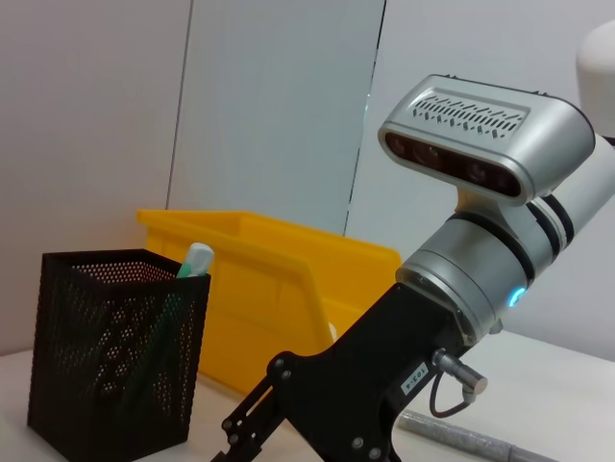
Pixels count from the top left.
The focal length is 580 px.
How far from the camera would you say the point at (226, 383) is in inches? 18.2
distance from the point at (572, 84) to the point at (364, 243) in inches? 17.0
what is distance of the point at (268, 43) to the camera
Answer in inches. 25.9
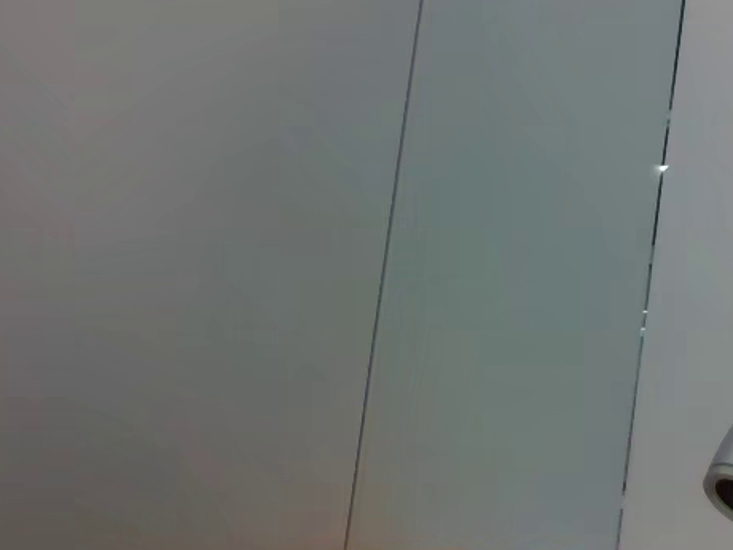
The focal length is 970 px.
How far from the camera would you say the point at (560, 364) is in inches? 33.2
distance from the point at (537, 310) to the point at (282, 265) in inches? 11.7
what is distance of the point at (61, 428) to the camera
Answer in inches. 19.0
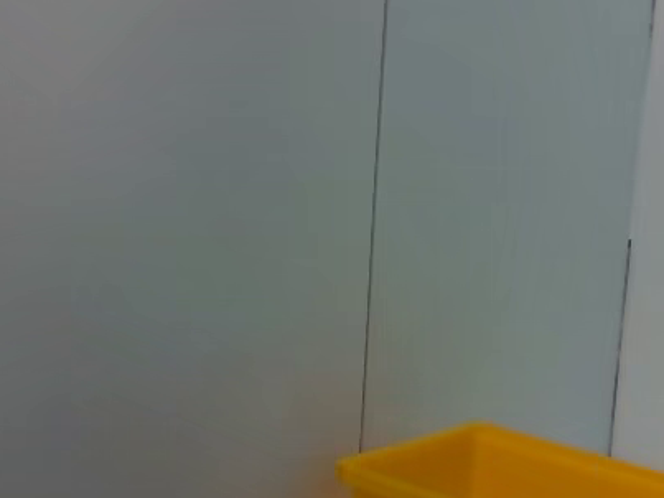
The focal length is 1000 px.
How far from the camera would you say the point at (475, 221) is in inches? 28.4
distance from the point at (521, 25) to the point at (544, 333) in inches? 9.8
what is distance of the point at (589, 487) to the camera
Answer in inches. 23.9
